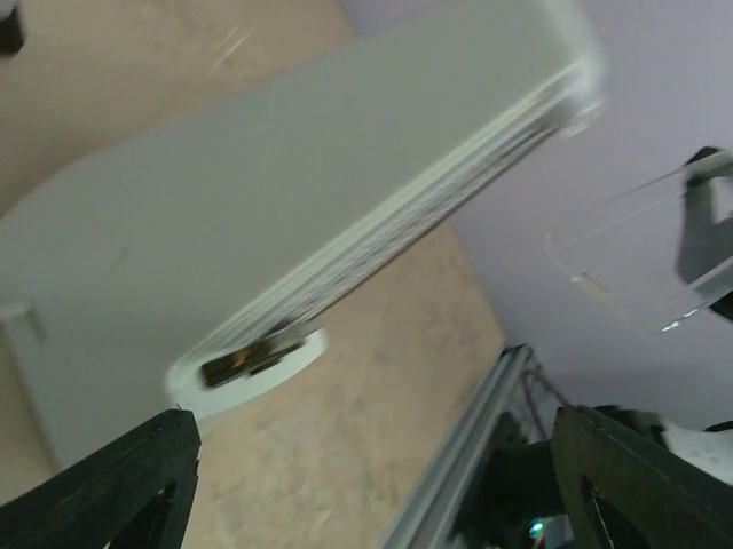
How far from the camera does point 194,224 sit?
0.126 m

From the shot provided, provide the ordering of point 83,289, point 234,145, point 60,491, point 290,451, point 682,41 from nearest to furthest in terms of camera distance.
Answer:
point 60,491 → point 234,145 → point 83,289 → point 290,451 → point 682,41

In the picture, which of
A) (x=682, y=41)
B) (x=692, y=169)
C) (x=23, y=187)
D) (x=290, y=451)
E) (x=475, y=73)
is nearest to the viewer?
(x=475, y=73)

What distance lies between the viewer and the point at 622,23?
565 millimetres

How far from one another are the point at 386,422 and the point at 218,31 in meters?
0.337

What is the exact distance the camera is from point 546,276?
2.213 ft

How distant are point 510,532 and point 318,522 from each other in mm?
233

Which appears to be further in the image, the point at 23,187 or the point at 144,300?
the point at 23,187

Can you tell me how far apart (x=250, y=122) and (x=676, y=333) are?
695 mm

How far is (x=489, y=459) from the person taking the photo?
16.76 inches

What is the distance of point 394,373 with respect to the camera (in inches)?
14.24

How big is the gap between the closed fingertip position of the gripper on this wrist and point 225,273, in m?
0.059

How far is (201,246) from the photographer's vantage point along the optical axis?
0.125m

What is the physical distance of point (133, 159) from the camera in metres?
0.134

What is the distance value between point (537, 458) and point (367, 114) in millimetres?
382

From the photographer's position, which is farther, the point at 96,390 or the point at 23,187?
the point at 23,187

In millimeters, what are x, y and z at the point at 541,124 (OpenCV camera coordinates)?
(40, -35, 102)

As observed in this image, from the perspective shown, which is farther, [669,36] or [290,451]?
[669,36]

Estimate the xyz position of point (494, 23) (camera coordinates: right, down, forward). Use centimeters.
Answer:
(2.7, -5.4, 9.5)

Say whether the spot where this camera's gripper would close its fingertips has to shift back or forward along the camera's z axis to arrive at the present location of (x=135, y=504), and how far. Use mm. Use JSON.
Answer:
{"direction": "back", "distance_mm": 23}

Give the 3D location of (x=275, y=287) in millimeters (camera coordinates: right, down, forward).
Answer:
(-24, 3, 116)

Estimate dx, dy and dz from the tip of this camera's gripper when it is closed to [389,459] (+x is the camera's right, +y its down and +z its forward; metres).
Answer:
(0.014, 0.094, 0.216)

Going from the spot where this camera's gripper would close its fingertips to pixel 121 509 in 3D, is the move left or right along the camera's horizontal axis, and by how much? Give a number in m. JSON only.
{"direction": "left", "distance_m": 0.039}

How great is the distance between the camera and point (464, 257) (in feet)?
2.114

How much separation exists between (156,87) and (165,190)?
0.614ft

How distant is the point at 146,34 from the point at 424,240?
35.1cm

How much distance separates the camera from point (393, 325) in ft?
1.287
